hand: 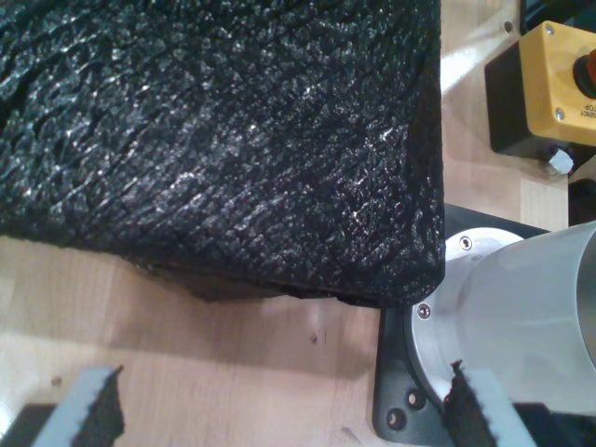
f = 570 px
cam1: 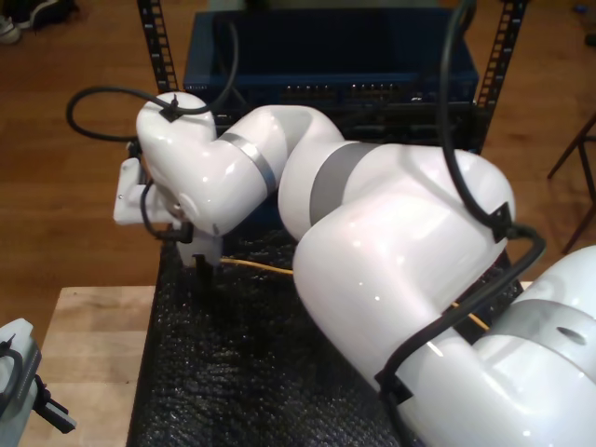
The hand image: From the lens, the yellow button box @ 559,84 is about fourteen inches away.
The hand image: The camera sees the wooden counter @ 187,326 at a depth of twelve inches.
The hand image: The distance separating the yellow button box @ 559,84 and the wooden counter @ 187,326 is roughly ten inches.
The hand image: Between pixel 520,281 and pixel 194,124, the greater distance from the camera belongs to pixel 520,281.
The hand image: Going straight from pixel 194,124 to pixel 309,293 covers three inches.
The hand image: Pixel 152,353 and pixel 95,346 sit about one inch from each other.
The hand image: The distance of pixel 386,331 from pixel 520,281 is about three inches.
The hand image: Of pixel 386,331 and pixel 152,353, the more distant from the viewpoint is pixel 386,331.
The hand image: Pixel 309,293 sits ten inches from the camera.
